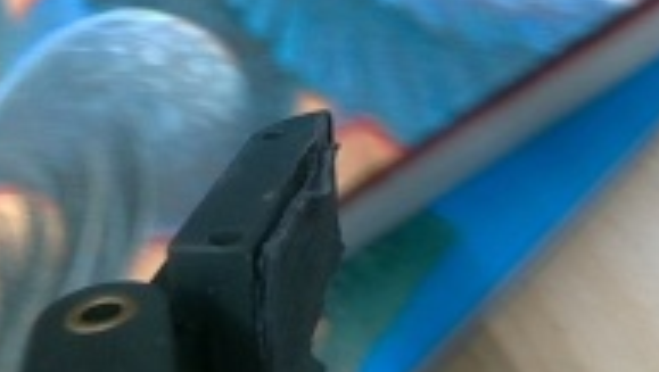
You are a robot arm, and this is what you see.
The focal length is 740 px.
Question: How far from the camera would you say point 602,110 is?
(a) 13.1 cm
(b) 6.5 cm
(c) 26.4 cm
Answer: (a) 13.1 cm

Question: Kindly provide the distance between point 524,5 and point 408,15.
(a) 0.2 cm
(b) 0.4 cm
(c) 0.9 cm
(d) 2.0 cm
Answer: (d) 2.0 cm

Question: Less than 9 cm from the camera: is that where point 22,49 is?
(a) No
(b) Yes
Answer: (a) No

Question: Work out how far point 69,49 is from the camera's viewpoint.
(a) 20.8 cm
(b) 13.9 cm
Answer: (b) 13.9 cm

Question: What's the depth of point 489,76 in this frame?
(a) 12.0 cm
(b) 20.9 cm
Answer: (a) 12.0 cm

